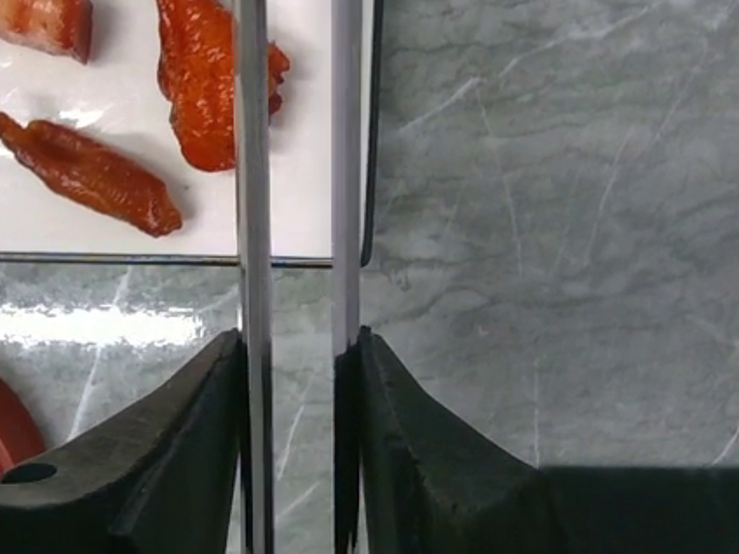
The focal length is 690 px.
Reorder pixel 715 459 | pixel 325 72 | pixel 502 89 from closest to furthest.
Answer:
pixel 325 72 → pixel 502 89 → pixel 715 459

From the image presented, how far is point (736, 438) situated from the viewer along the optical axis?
0.264 m

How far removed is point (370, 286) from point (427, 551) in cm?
19.6

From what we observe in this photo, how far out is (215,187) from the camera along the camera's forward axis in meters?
0.215

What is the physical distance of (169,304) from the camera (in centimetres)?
23.9

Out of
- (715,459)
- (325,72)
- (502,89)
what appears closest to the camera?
(325,72)

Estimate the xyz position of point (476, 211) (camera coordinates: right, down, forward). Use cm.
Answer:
(3.7, -2.3, 24.0)

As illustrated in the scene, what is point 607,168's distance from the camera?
24.0cm

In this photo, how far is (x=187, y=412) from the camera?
9.6 cm

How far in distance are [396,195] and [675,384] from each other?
0.124m

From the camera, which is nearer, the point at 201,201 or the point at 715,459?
the point at 201,201

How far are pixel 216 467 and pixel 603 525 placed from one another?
82mm

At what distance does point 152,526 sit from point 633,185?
214 millimetres

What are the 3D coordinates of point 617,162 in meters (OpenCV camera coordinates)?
(0.085, -0.039, 0.240)

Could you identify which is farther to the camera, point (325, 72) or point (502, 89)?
point (502, 89)

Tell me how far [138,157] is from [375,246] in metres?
0.085

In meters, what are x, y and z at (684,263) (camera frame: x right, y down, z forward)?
(0.111, -0.005, 0.249)

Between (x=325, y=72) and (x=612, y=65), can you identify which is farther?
(x=612, y=65)

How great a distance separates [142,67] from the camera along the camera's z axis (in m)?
0.211

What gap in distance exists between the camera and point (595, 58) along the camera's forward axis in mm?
232

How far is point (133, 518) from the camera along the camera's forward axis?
0.206ft

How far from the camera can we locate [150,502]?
6.8 centimetres

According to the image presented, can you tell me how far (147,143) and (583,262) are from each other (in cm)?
15.4
